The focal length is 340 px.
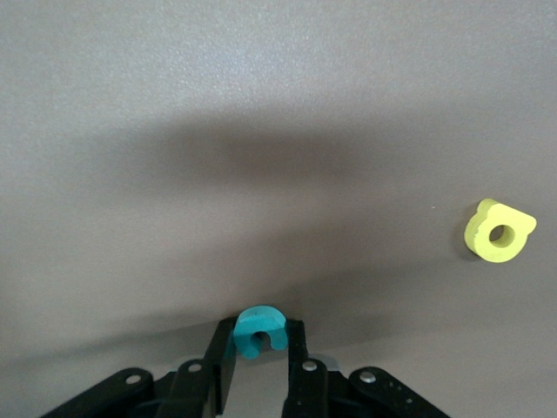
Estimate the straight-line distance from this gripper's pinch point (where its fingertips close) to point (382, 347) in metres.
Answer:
0.060

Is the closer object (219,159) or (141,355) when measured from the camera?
(219,159)

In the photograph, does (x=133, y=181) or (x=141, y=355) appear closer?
(x=133, y=181)

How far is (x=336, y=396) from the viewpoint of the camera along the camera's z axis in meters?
0.108

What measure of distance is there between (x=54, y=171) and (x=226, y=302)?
88 millimetres

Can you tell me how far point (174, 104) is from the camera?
0.415 ft

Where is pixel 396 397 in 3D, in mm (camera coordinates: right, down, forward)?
(34, 55, 99)

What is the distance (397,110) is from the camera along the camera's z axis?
133 millimetres

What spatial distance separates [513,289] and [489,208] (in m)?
0.049

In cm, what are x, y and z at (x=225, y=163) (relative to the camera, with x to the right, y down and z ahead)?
(-2.2, -2.0, 13.4)

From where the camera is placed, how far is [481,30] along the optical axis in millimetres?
127

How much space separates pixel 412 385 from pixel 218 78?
0.173 m

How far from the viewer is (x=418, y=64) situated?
129 mm

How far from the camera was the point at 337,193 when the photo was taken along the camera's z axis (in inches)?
5.55

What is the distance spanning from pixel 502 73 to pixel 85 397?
0.608ft

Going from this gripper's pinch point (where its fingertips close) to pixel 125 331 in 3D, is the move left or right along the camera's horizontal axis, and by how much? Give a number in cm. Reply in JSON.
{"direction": "left", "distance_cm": 6.0}

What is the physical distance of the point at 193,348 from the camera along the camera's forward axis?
0.158m

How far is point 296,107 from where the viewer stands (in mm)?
130

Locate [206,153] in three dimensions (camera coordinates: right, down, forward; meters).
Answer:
(-0.029, -0.023, 0.133)

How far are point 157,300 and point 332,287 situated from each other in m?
0.079

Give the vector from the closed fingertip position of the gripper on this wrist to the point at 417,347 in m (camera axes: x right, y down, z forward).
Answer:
(0.078, 0.005, 0.002)

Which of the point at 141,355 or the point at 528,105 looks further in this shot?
the point at 141,355

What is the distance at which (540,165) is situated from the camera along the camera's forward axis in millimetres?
144

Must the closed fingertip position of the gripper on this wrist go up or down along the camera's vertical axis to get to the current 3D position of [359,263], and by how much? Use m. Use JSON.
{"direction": "up", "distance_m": 0.040}

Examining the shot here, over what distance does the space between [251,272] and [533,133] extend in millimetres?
132
